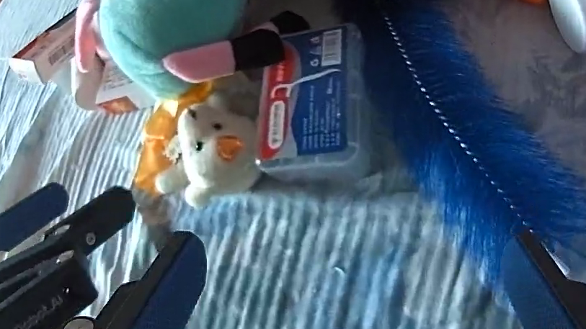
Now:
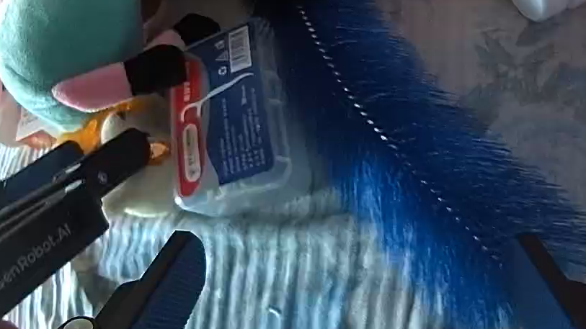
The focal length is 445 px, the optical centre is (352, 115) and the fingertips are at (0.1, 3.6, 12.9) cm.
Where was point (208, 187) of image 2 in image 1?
[287, 156]
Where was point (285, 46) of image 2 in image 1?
[369, 49]
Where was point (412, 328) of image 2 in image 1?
[457, 290]
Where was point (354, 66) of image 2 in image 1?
[430, 72]
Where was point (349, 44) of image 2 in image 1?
[427, 54]
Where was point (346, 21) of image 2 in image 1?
[425, 35]
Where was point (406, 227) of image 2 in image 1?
[459, 206]
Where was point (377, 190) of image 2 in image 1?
[441, 172]
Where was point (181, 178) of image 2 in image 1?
[264, 143]
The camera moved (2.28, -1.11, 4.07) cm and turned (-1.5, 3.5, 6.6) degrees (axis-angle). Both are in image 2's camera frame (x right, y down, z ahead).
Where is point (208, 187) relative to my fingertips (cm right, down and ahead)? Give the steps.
Same point in image 1: (287, 156)
Lens distortion: too large to triangulate
Depth ~ 17.5 cm
Right of the camera ~ -6.0 cm
Down from the camera ~ 2.9 cm
From the fingertips = (right, down, depth) - fingertips = (-6.0, 2.9, 17.5) - (0.1, 3.6, 12.9) = (-6.1, -0.7, 4.6) cm
Between the fingers? no
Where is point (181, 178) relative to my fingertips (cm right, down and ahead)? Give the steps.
Same point in image 1: (264, 143)
Lens distortion: too large to triangulate
Depth ~ 18.1 cm
Right of the camera ~ -7.4 cm
Down from the camera ~ 2.7 cm
From the fingertips = (right, down, depth) - fingertips = (-7.4, 2.7, 18.1) - (0.1, 3.6, 12.9) = (-7.5, -0.9, 5.2) cm
Between the fingers? no
